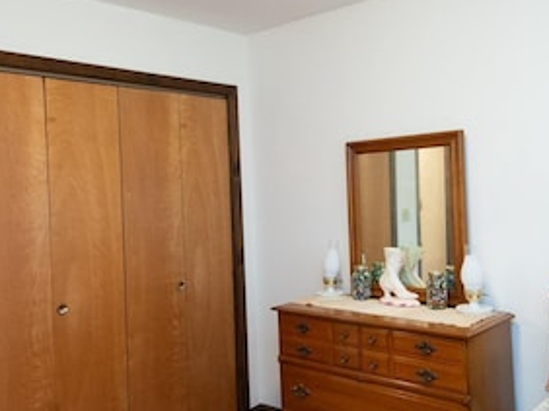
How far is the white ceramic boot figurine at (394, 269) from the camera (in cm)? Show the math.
Opposite edges: (385, 247), (405, 306)
Actual size ≈ 30.7 cm
Apparent size = √((405 - 385)² + (306 - 247)²) = 62 px
Focal length ≈ 550 px
Depth = focal length × actual size / apparent size = 550 × 30.7 / 62 = 272.3 cm
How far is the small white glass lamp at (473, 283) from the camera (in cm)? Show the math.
Opposite edges: (473, 253), (469, 313)
Actual size ≈ 27.1 cm
Apparent size = √((473 - 469)² + (313 - 253)²) = 60 px
Depth = focal length × actual size / apparent size = 550 × 27.1 / 60 = 248.4 cm
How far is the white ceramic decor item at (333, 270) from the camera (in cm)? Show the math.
Opposite edges: (331, 244), (333, 296)
Actual size ≈ 28.3 cm
Apparent size = √((333 - 331)² + (296 - 244)²) = 52 px
Depth = focal length × actual size / apparent size = 550 × 28.3 / 52 = 299.3 cm
